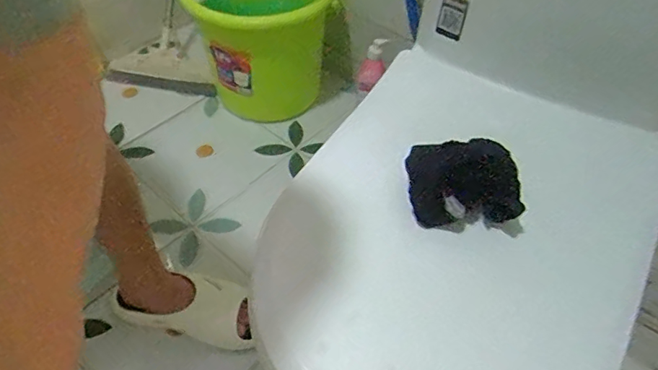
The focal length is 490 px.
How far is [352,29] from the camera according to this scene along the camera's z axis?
112.6 cm

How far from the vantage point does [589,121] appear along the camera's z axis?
60.9cm

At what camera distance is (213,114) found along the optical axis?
1.226 metres

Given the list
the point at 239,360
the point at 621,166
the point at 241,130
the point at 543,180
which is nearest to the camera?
the point at 621,166

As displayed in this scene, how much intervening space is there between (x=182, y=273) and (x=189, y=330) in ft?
0.335

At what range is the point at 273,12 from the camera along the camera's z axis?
3.868 feet

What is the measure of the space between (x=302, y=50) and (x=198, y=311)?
0.710 m

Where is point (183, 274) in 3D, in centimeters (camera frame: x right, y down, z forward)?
(-25.6, 15.8, 86.7)

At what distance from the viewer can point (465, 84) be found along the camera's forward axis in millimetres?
722

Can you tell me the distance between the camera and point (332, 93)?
1236 mm

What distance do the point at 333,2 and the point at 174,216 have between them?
1.945 ft

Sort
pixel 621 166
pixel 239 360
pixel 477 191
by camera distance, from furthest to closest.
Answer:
pixel 239 360 → pixel 621 166 → pixel 477 191

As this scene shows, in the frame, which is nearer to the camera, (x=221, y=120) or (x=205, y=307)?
(x=205, y=307)

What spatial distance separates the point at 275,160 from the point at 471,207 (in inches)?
28.90

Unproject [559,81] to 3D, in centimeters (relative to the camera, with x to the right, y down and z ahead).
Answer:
(40.7, -18.3, 87.0)

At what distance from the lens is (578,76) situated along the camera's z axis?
0.813 metres

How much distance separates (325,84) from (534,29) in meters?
0.550

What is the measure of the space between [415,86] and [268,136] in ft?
1.538

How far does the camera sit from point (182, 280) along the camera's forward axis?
2.799 feet

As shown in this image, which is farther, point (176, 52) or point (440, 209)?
point (176, 52)

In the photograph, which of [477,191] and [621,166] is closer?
[477,191]

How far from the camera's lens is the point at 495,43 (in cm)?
94.7

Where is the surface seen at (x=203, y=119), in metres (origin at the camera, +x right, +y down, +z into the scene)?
(-0.315, -0.163, 1.230)
